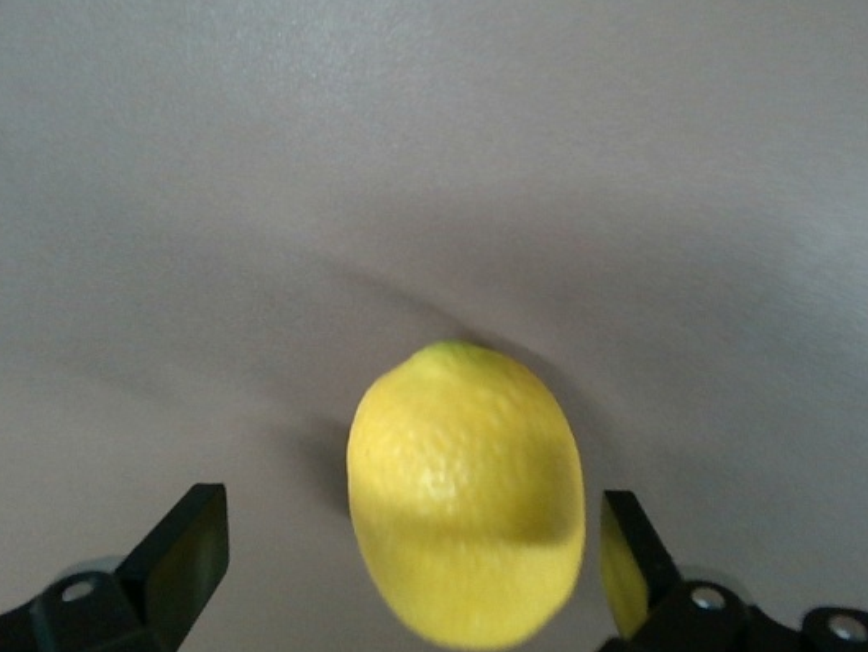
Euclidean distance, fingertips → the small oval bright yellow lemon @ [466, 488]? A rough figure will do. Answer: 3 cm.
